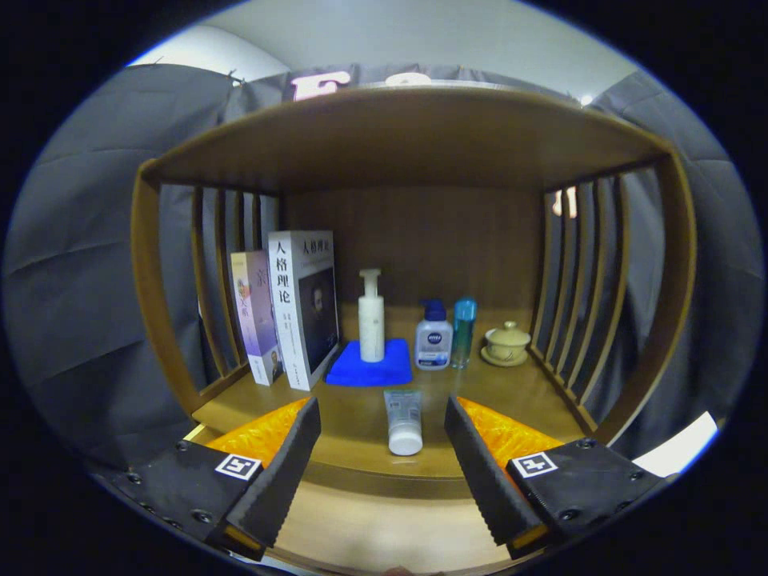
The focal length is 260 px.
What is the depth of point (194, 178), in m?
0.244
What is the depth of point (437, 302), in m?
0.406
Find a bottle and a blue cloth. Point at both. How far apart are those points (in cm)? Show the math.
Bottle: at (434, 330), depth ~ 40.5 cm
Blue cloth: at (353, 373), depth ~ 39.2 cm
Difference across the image ~ 14.8 cm
Depth difference = 40.5 - 39.2 = 1.3 cm
Total distance = sqrt(difference across the image**2 + depth difference**2) = sqrt(14.8**2 + 1.3**2) = 14.9 cm
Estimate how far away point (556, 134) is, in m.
0.153
